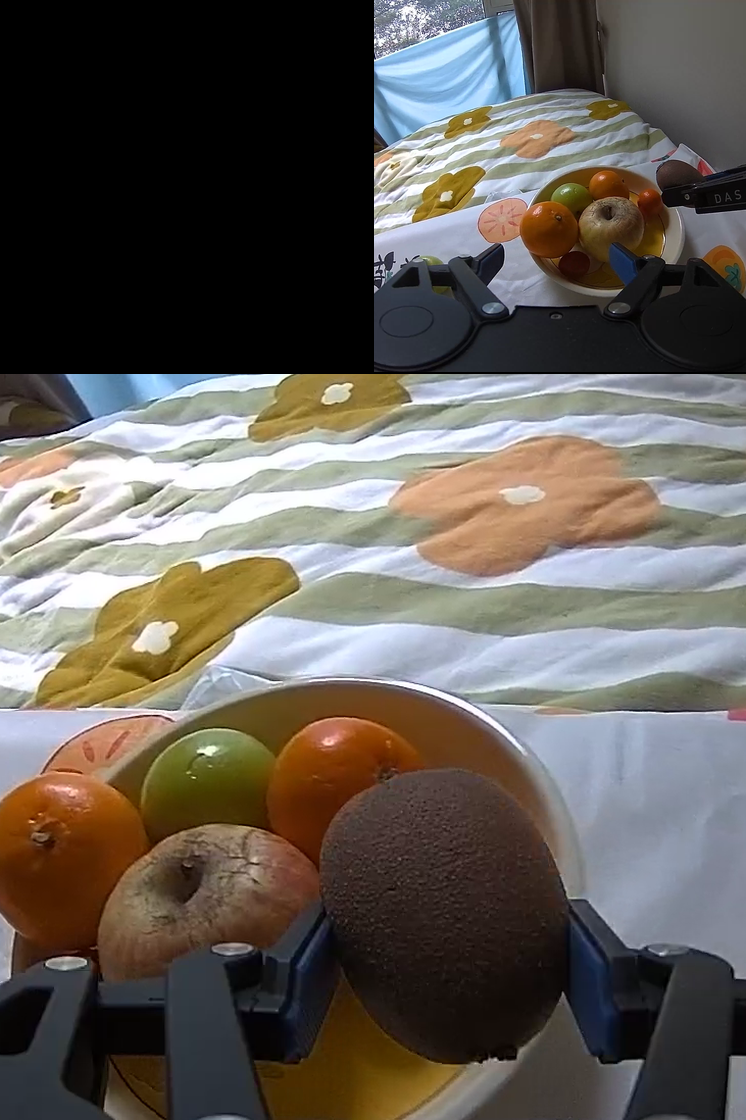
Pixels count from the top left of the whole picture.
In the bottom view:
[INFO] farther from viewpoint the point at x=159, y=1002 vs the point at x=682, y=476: The point at x=682, y=476.
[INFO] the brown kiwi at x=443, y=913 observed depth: 11.8 cm.
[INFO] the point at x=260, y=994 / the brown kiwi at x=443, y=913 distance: 3.3 cm.
